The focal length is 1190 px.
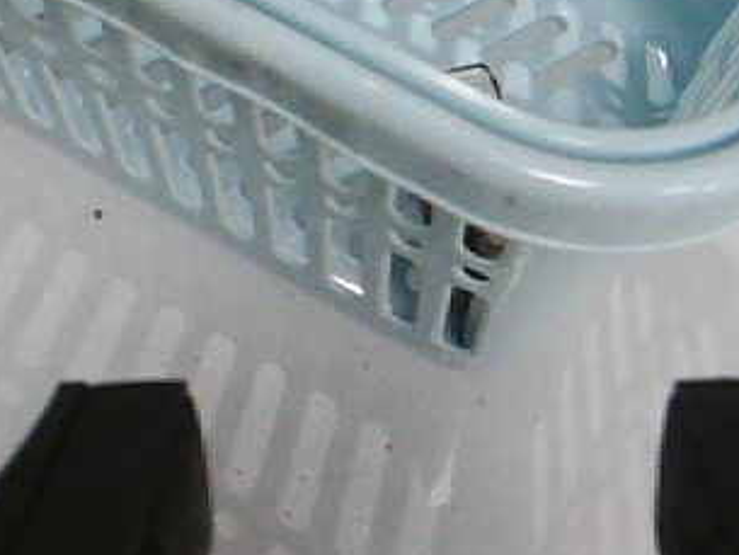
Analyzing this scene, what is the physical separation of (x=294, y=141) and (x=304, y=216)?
0.173ft

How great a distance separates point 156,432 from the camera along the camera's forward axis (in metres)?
0.105

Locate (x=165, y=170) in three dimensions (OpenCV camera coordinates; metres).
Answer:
(-0.061, -0.032, 0.361)

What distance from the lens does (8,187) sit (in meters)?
0.410

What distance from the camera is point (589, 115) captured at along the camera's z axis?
42.7 centimetres

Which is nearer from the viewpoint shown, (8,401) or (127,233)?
(8,401)

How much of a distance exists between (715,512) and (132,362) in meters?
0.309

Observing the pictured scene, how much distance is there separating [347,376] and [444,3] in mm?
151

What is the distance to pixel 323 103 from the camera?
0.709 feet

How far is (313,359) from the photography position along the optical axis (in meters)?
0.390

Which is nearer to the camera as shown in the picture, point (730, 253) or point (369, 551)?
point (369, 551)

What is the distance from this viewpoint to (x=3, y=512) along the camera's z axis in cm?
9.6

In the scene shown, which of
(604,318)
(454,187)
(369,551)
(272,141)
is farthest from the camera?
(604,318)

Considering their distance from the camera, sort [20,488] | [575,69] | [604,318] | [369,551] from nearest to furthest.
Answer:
[20,488]
[369,551]
[604,318]
[575,69]

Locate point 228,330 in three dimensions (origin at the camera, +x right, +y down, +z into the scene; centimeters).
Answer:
(-4.6, 1.7, 39.3)

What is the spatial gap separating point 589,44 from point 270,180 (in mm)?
175

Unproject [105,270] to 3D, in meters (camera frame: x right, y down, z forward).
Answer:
(-0.087, -0.003, 0.399)

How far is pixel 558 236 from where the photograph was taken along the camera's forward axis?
21.6cm

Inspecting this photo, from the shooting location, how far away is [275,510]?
37.0 centimetres

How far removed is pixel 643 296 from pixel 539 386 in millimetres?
50

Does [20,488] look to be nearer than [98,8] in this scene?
Yes

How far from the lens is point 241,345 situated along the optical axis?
391 mm
